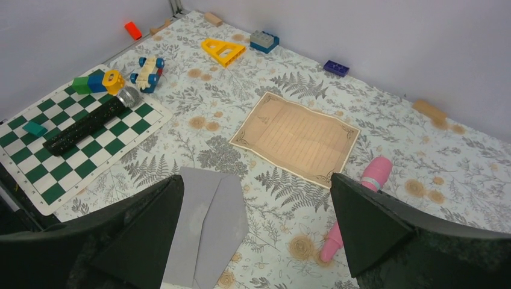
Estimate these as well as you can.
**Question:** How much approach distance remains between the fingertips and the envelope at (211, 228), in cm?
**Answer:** Approximately 11.3cm

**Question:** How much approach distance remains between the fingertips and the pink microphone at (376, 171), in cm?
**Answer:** Approximately 20.1cm

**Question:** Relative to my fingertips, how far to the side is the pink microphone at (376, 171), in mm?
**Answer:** Right: 228mm

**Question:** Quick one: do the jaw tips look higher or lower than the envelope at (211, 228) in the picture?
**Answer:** Higher

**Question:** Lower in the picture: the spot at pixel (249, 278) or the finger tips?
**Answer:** The spot at pixel (249, 278)

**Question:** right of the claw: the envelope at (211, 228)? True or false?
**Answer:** False

